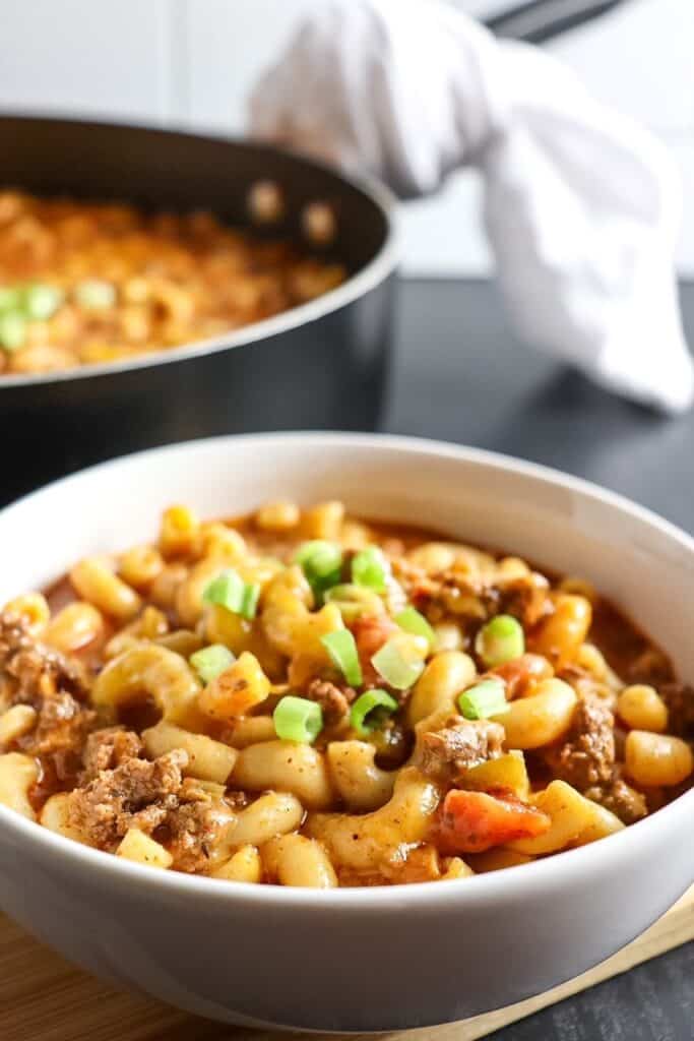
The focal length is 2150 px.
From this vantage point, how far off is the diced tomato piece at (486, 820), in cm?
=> 43.5 cm
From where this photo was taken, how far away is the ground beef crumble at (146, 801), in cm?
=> 44.9 cm
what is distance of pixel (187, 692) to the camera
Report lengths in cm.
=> 47.4 cm
